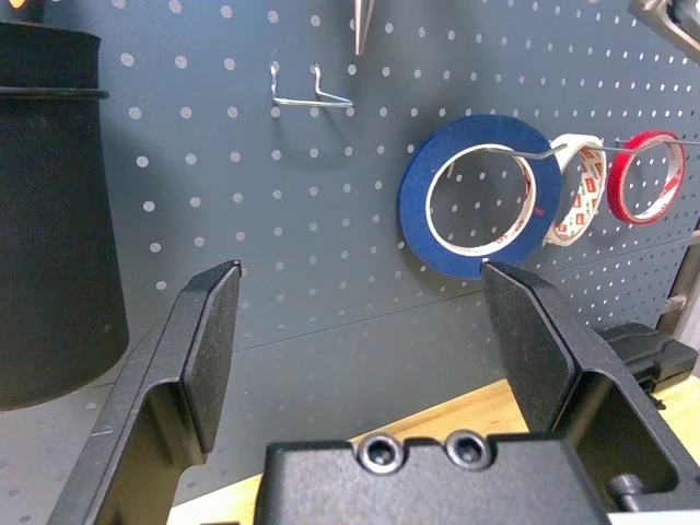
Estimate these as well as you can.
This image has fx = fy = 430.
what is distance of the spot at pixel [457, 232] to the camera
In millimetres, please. The depth is 344 mm.
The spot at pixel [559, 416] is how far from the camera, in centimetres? Looks like 8.8 cm.
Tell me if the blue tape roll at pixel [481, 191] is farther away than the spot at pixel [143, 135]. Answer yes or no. yes
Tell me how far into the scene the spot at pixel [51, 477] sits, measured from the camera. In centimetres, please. 25.5 cm.
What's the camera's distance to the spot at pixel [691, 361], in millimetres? Looks like 509 mm.
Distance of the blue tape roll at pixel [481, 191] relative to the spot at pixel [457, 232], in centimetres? It's about 3.6 cm.
